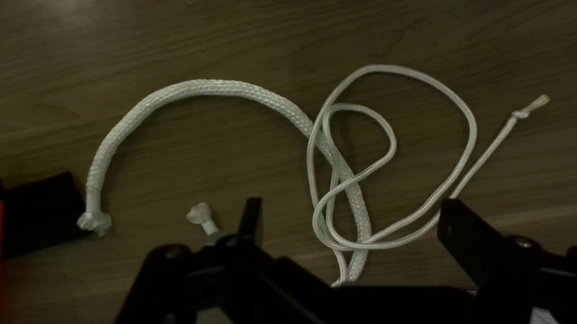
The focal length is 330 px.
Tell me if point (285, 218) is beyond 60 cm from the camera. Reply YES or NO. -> NO
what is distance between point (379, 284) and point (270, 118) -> approx. 20 cm
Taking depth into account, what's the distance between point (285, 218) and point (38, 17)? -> approx. 27 cm
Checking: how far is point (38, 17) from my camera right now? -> approx. 28 cm
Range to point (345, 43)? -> approx. 27 cm
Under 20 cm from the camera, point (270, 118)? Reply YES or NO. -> NO
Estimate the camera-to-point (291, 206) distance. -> approx. 31 cm
